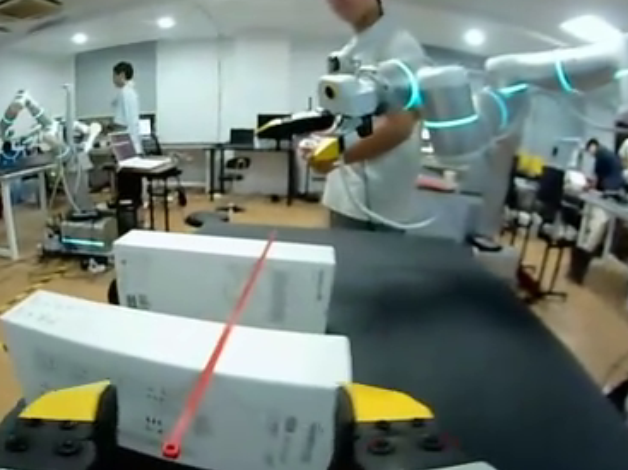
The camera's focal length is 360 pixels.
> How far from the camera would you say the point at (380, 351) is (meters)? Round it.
Its depth is about 0.44m.
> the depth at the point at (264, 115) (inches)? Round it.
About 185in from the camera.
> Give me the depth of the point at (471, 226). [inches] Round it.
Somewhere near 87in.
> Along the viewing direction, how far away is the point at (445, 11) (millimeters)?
I'd say 3444mm.
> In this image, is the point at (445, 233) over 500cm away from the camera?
nope
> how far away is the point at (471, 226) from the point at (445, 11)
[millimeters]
Just about 2843mm.
